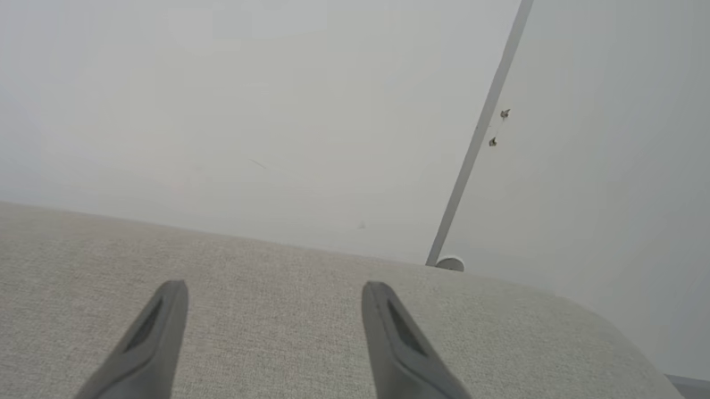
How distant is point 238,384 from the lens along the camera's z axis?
24.1cm

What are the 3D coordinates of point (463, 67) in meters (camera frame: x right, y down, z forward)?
(0.117, -0.147, 0.533)

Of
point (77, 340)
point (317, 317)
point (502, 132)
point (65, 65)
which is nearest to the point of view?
point (77, 340)

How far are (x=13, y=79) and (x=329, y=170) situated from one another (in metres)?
0.403

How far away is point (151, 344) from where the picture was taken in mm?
80

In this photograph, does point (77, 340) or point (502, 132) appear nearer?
point (77, 340)

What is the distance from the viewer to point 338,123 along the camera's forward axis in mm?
546

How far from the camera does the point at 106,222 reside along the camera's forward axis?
1.204ft

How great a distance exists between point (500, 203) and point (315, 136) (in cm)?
28.1

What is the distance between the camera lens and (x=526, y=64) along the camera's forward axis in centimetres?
56.9

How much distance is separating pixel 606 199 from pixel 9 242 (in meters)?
0.708

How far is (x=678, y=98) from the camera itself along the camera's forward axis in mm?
613

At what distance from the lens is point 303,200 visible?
23.18 inches

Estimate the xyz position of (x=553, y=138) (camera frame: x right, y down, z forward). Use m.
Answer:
(0.247, -0.076, 0.620)

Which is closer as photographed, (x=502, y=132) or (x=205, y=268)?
(x=205, y=268)

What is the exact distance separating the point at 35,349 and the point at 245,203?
1.223 feet

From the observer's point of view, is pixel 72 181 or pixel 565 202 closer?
pixel 72 181

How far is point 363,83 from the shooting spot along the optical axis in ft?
1.730

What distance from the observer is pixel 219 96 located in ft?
1.681

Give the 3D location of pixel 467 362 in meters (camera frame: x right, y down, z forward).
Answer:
(0.076, 0.114, 0.322)

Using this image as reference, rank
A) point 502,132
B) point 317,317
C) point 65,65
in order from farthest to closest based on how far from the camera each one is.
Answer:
1. point 502,132
2. point 65,65
3. point 317,317

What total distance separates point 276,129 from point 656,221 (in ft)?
1.790

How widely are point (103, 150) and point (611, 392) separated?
56.9cm
